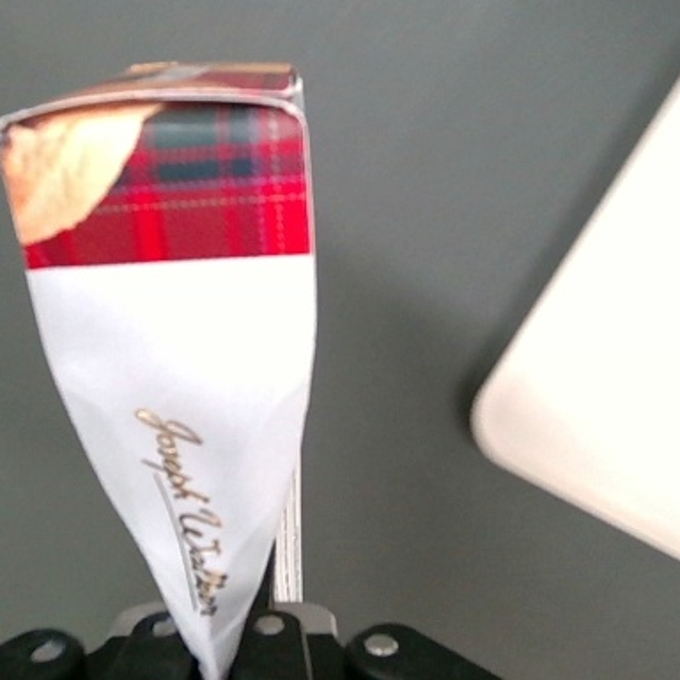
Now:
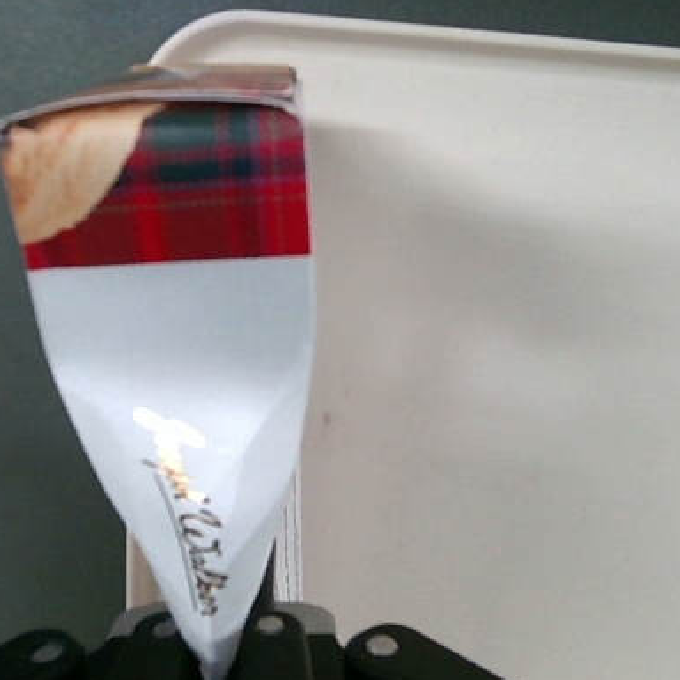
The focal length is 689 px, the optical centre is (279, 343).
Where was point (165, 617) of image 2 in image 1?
on the gripper
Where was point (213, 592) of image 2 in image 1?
moved
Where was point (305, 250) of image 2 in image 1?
moved
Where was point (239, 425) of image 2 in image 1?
moved
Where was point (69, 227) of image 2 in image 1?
moved
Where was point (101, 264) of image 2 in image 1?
moved
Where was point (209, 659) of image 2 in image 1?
moved
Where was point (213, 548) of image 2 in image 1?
moved
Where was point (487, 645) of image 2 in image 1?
out of view
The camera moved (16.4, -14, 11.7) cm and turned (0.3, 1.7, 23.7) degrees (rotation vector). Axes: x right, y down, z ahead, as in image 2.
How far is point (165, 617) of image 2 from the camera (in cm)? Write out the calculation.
Match in image 1: it moves with the camera, so can't triangulate
Estimated depth: about 11.9 cm
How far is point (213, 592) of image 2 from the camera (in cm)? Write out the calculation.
Match in image 1: it moved, so can't triangulate
Estimated depth: about 10.9 cm
